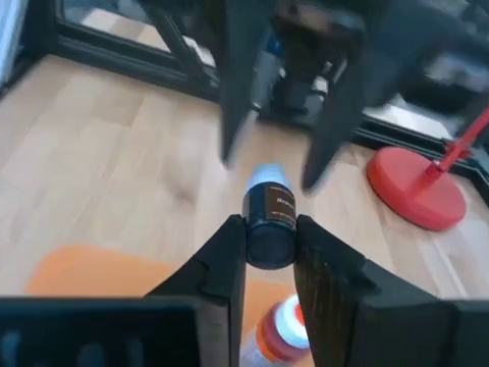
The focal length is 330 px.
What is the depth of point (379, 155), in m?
0.49
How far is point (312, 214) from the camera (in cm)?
39.5
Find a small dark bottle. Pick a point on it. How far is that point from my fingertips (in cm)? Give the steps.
Where the fingertips would meet: at (268, 239), depth ~ 10.9 cm
Small dark bottle: at (269, 200), depth ~ 10.9 cm
Ahead = object depth - fingertip depth = 10.9 - 10.9 = 0.0 cm
Right of the fingertips ~ 0.0 cm
Down from the fingertips ~ -1.3 cm
Total distance = sqrt(ahead**2 + right**2 + down**2) = sqrt(0.0**2 + 0.0**2 + (-1.3)**2) = 1.3 cm
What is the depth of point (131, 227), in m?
0.31
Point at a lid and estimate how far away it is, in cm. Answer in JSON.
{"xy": [289, 319], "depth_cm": 19.0}
